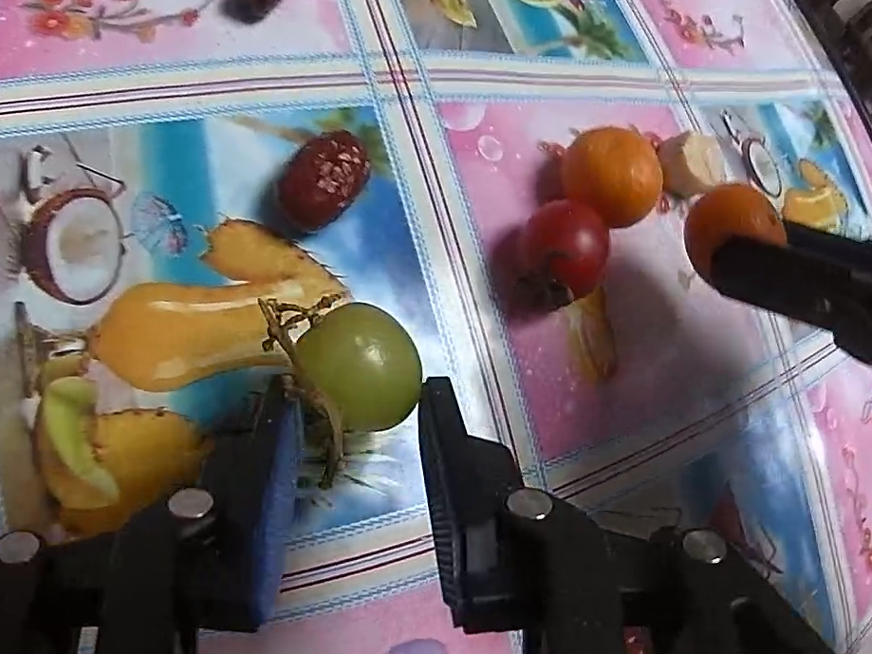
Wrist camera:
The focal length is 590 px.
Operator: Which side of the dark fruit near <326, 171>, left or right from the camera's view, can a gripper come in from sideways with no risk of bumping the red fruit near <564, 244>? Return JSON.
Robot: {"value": "left"}
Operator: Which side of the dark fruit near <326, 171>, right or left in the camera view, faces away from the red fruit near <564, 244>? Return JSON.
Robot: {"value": "left"}
